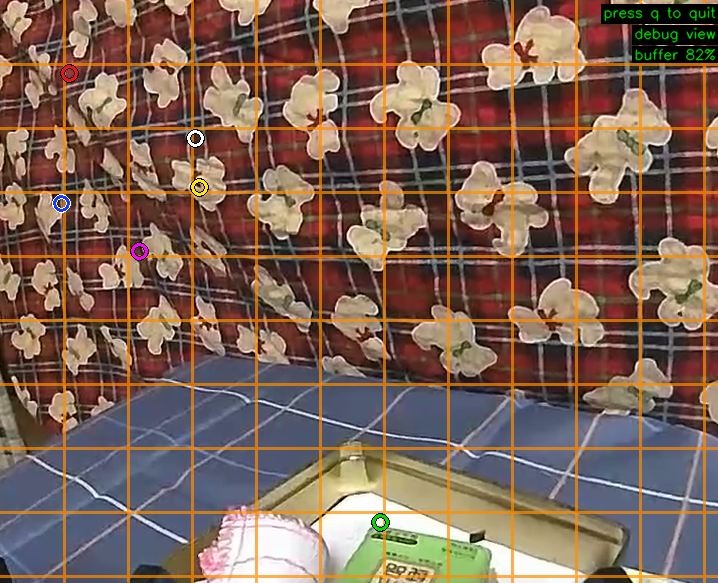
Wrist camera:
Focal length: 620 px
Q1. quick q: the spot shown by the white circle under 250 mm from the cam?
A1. nope

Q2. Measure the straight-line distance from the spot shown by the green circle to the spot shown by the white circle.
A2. 422 mm

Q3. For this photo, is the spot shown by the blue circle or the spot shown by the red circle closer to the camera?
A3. the spot shown by the red circle

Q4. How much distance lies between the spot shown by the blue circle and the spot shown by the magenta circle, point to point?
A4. 168 mm

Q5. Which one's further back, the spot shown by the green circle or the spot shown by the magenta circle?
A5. the spot shown by the magenta circle

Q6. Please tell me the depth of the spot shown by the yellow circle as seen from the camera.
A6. 616 mm

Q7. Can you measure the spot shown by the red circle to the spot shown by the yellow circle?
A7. 264 mm

